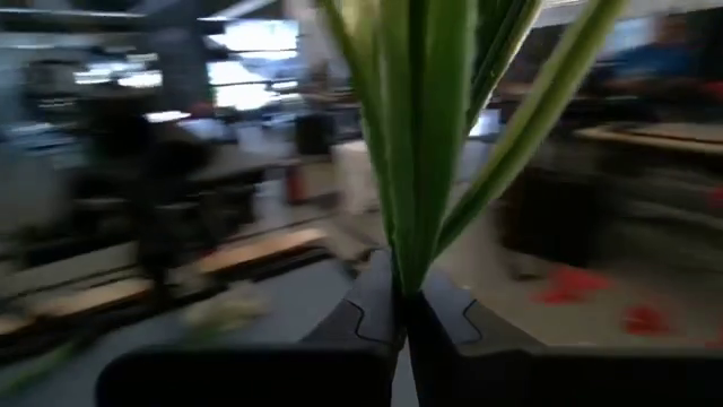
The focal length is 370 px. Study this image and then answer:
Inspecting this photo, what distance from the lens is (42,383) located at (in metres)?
0.547

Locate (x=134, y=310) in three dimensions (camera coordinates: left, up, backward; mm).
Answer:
(433, -197, -687)

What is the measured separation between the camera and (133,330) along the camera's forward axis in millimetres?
652

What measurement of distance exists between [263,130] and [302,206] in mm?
1262

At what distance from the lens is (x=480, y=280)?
2296mm

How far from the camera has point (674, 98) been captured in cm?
260.3

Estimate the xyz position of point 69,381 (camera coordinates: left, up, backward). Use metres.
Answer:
(0.445, -0.265, -0.549)

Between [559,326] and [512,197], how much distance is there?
971 mm

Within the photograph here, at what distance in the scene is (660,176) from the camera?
7.414 feet

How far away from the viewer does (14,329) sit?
0.634m

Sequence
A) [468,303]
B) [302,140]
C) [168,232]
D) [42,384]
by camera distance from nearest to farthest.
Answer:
[468,303], [168,232], [42,384], [302,140]

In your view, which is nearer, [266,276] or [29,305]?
[29,305]

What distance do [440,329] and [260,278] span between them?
79.3 centimetres

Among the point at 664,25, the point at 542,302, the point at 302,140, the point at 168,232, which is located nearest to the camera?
the point at 168,232

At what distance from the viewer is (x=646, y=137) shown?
87.10 inches

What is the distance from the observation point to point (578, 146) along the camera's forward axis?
8.410 ft

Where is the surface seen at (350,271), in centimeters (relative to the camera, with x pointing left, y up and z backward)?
(3.1, -14.8, -82.9)

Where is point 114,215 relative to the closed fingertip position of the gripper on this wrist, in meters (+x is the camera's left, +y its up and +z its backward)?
(0.279, 0.008, -0.282)

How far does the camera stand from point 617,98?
2.816m

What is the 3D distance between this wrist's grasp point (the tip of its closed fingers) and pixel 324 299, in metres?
0.656

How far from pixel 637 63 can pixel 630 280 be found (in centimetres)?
167.9

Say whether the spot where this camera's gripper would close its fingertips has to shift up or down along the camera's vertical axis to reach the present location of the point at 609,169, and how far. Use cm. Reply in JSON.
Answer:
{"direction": "up", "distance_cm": 26.4}

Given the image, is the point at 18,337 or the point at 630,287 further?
the point at 630,287

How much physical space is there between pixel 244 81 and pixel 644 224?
3933 millimetres

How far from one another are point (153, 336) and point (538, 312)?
1.925 meters

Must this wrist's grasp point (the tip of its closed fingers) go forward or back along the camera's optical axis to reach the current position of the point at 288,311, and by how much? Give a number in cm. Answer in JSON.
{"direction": "forward", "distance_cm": 59.4}

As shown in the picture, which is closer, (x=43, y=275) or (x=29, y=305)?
(x=29, y=305)
